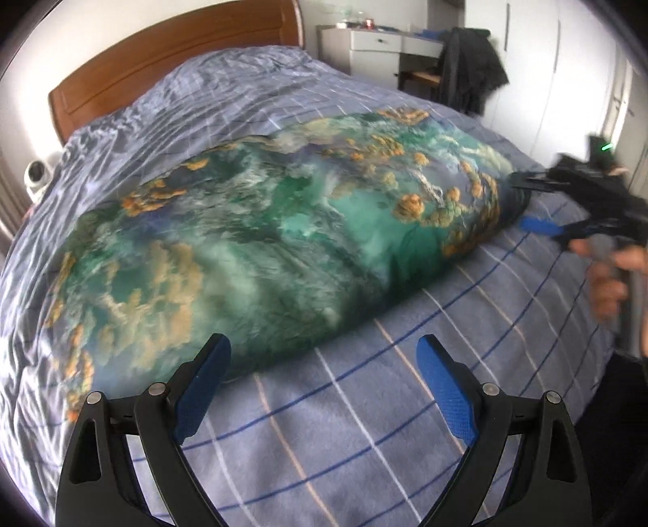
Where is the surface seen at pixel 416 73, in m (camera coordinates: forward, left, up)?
(1.492, -0.785, 1.627)

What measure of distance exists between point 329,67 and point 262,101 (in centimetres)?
58.4

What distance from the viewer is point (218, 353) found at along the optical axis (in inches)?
3.76

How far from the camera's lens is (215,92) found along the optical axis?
82.5 cm

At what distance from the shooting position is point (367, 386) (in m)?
0.139

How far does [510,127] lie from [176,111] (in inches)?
90.74

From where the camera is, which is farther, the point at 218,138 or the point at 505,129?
the point at 505,129

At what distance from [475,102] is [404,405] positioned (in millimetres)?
2283

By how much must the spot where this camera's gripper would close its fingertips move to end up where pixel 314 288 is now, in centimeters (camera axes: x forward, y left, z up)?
(3.3, 0.4, 2.2)

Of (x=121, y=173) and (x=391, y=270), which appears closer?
(x=391, y=270)

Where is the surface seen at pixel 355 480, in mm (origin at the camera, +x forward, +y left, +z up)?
(102, -19, -118)

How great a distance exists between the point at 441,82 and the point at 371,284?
1.949 m

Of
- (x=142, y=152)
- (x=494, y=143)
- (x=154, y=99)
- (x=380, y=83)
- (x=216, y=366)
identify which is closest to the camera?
(x=216, y=366)

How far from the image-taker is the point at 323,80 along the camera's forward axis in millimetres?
727

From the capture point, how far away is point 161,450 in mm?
40

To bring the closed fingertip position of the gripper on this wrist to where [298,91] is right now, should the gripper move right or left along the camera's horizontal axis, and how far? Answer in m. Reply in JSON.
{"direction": "left", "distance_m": 0.073}

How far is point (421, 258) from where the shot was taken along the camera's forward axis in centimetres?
18.6

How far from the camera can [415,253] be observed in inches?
7.27

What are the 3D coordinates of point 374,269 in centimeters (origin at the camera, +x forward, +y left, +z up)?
(17.5, -3.7, 0.0)

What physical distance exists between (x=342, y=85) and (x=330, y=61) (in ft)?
3.760

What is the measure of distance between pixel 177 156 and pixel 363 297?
0.436m

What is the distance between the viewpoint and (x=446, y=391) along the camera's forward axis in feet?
0.244

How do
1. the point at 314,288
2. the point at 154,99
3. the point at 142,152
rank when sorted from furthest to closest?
the point at 154,99, the point at 142,152, the point at 314,288

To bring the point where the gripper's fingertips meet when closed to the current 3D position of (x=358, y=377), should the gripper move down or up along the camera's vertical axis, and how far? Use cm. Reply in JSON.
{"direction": "down", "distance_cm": 3.2}

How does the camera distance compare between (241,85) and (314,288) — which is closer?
(314,288)

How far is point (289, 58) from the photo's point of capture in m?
0.916

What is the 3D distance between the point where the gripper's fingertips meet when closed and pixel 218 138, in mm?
454
